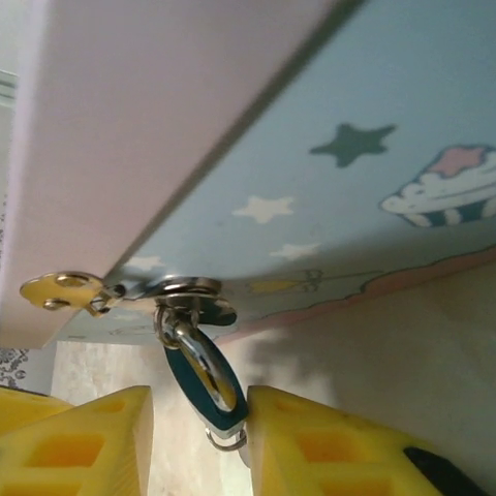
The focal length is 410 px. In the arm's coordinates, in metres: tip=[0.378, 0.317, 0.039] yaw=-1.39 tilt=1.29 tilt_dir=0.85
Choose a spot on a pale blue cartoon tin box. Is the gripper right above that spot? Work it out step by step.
Pale blue cartoon tin box: at (365, 134)
Where the gripper would land: (201, 405)
Offset right in the picture ≈ 0.068 m
Offset up in the picture ≈ 0.022 m
Picture right, in the arm's axes = (cos(yaw), sin(yaw)) = (cos(-1.39), sin(-1.39)) = (0.180, -0.984)
Picture up, in the arm's axes = (-sin(yaw), cos(yaw)) = (0.984, 0.180)
Move = offset right × picture right + offset up × picture up = 0.068 × (0.180, -0.984) + 0.022 × (0.984, 0.180) = (0.034, -0.063) m
New position = tip + move = (0.378, 0.317) + (0.034, -0.063) = (0.412, 0.254) m
Length of the move = √(0.034² + (-0.063)²) = 0.072 m
Lined up (within 0.02 m)? 0.072 ≥ 0.02, so no
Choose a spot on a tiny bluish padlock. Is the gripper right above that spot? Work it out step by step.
Tiny bluish padlock: at (199, 380)
Where the gripper would land: (201, 405)
Offset right in the picture ≈ 0.008 m
Offset up in the picture ≈ 0.005 m
Picture right, in the arm's axes = (cos(yaw), sin(yaw)) = (cos(-1.39), sin(-1.39)) = (0.180, -0.984)
Picture up, in the arm's axes = (-sin(yaw), cos(yaw)) = (0.984, 0.180)
Move = offset right × picture right + offset up × picture up = 0.008 × (0.180, -0.984) + 0.005 × (0.984, 0.180) = (0.006, -0.007) m
New position = tip + move = (0.378, 0.317) + (0.006, -0.007) = (0.384, 0.310) m
Length of the move = √(0.006² + (-0.007)²) = 0.009 m
Lined up (within 0.02 m)? 0.009 < 0.02, so yes
